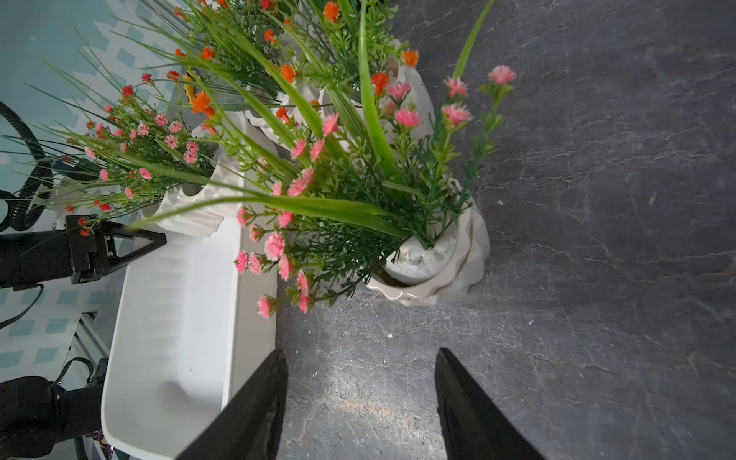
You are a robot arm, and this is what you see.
Operator: By how much, and which way, is the potted gypsophila located at (354,209) off to the side of the gripper, in cm?
Robot: Left by 0.4 centimetres
Operator: How far is the potted gypsophila located at (354,209) beyond where the jaws currently end, along the gripper axis, in cm?
Robot: 2.8 centimetres
